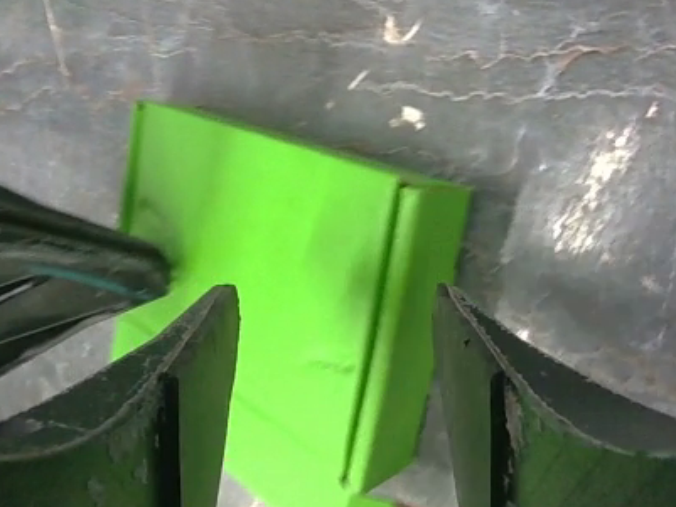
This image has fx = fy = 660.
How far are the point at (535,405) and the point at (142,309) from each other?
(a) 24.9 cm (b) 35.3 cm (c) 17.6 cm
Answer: c
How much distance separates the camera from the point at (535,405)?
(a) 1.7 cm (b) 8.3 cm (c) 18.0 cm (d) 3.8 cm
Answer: b
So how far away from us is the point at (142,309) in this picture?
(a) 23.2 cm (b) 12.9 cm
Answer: a
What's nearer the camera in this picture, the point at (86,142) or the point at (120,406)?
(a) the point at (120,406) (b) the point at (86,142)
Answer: a
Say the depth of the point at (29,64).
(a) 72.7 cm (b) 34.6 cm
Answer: b
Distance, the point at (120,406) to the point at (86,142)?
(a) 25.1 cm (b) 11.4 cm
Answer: a
